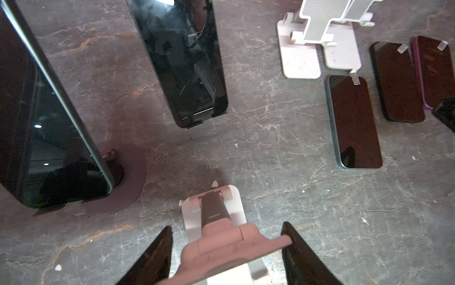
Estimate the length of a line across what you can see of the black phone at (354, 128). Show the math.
True span: about 14.4 cm
Edges: (346, 76), (360, 168)
Span in the image = sqrt((360 - 346)^2 + (168 - 76)^2) = 93 px
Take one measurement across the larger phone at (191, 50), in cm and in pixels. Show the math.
True span: about 6.9 cm
Edges: (153, 66), (217, 40)
Span in the image = sqrt((217 - 153)^2 + (66 - 40)^2) = 69 px
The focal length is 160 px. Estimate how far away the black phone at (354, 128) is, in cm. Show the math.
Depth = focal length * true span / span in the image = 160 * 14.4 / 93 = 24.8 cm
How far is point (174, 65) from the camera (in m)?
0.160
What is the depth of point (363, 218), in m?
0.228
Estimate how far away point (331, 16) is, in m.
0.224
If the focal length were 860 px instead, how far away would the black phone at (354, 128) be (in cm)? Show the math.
Depth = focal length * true span / span in the image = 860 * 14.4 / 93 = 133.2 cm
